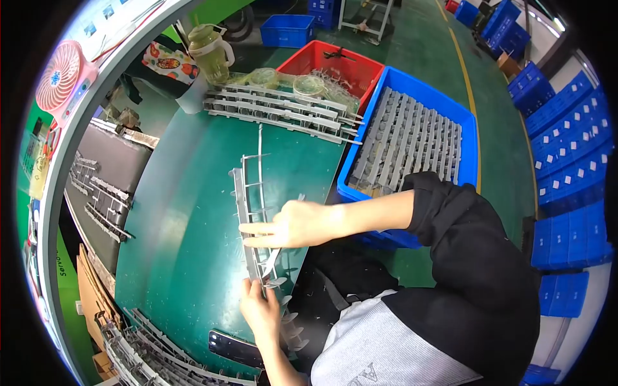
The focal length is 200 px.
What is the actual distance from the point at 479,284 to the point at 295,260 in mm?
366

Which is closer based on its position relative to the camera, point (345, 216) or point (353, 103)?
point (345, 216)

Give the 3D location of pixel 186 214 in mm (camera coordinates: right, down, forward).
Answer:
(-350, 45, 432)

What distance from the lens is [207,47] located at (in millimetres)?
372

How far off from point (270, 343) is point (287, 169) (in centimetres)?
38.5

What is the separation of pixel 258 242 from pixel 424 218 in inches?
9.95

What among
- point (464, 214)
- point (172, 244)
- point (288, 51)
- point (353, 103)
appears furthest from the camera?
point (288, 51)

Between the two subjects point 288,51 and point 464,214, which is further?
point 288,51

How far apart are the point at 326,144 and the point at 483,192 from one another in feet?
5.21

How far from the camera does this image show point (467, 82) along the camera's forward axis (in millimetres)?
1670

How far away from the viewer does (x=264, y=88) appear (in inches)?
18.90

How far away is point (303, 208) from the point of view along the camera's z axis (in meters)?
0.28

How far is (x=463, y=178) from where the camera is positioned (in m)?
0.54

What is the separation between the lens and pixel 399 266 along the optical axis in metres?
1.16

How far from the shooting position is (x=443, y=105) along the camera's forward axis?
608 millimetres

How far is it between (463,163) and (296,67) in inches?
45.51

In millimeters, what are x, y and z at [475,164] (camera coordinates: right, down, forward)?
(515, -111, 497)

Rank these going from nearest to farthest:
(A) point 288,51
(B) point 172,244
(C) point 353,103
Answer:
(B) point 172,244, (C) point 353,103, (A) point 288,51

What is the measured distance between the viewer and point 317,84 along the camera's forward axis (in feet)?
1.63

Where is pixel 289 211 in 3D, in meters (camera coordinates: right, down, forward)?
(-0.042, 0.019, 0.270)

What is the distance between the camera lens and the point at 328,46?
1.01 m

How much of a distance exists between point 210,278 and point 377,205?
1.370 ft
